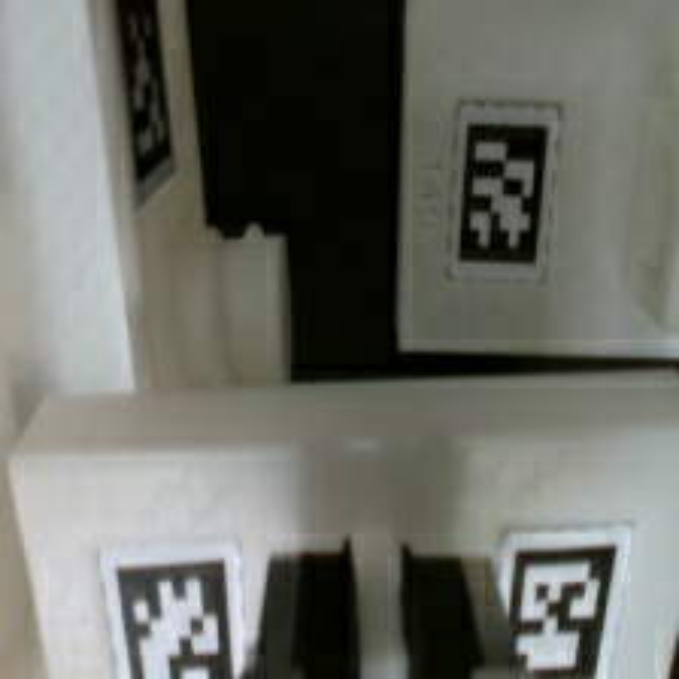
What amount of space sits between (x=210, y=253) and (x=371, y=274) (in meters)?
0.05

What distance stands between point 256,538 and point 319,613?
0.044 feet

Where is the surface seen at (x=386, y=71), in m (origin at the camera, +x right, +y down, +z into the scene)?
(0.011, -0.040, 0.128)

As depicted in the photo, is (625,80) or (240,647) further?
(625,80)

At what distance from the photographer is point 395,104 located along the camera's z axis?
5.11 inches

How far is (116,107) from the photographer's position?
0.09m

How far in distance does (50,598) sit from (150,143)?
51 mm

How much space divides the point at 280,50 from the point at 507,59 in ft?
0.19

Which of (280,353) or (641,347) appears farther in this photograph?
(641,347)

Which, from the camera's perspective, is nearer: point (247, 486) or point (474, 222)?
point (247, 486)

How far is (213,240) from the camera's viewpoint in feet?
0.34

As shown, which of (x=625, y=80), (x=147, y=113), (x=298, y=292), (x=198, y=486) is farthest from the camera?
(x=298, y=292)

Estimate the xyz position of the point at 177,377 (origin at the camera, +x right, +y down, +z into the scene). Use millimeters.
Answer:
(-35, 5, 102)

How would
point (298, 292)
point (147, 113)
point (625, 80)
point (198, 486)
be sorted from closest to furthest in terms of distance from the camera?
point (198, 486)
point (147, 113)
point (625, 80)
point (298, 292)

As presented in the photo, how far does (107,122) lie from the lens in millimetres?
85

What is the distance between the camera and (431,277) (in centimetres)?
12.7

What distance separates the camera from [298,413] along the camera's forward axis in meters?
0.08

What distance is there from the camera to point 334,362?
14.5 centimetres

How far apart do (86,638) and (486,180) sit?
0.339 feet

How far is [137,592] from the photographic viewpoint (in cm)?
7.8

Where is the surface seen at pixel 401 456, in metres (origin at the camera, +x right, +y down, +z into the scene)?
(0.009, 0.011, 0.073)

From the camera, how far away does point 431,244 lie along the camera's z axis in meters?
0.13
